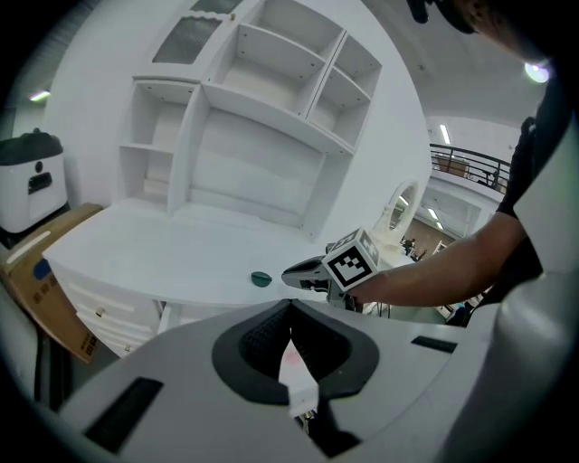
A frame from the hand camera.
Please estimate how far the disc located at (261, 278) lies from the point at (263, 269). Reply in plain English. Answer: They're about 5.9 centimeters apart.
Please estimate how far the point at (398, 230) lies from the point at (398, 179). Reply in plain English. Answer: They're about 69.0 centimeters apart.
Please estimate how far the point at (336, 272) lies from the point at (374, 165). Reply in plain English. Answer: They're about 111.9 centimeters apart.
